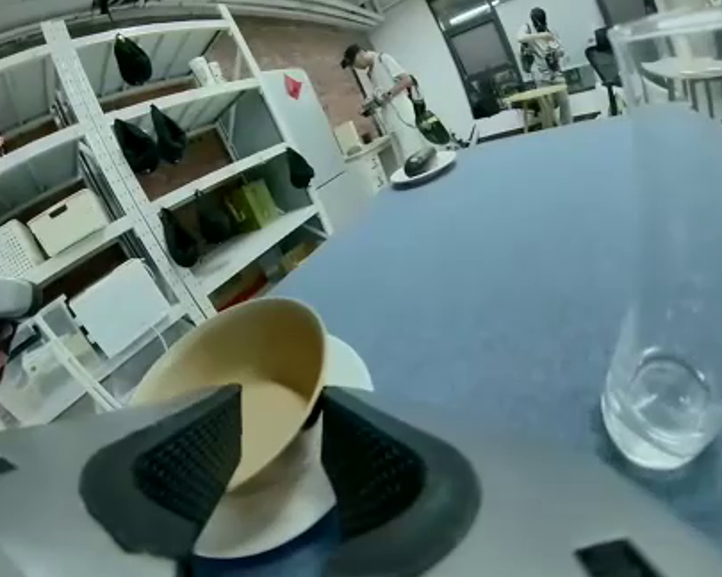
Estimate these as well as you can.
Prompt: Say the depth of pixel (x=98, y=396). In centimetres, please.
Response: 55.1 centimetres.

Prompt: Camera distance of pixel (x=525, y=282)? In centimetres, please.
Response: 18.3 centimetres.

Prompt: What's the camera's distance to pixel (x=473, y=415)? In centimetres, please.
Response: 12.4 centimetres.

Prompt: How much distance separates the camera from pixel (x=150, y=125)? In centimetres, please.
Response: 83.7 centimetres.

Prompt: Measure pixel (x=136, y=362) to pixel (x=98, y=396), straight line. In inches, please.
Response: 12.7 inches.

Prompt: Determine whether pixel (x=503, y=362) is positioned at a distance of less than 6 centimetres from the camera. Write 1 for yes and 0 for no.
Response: 0

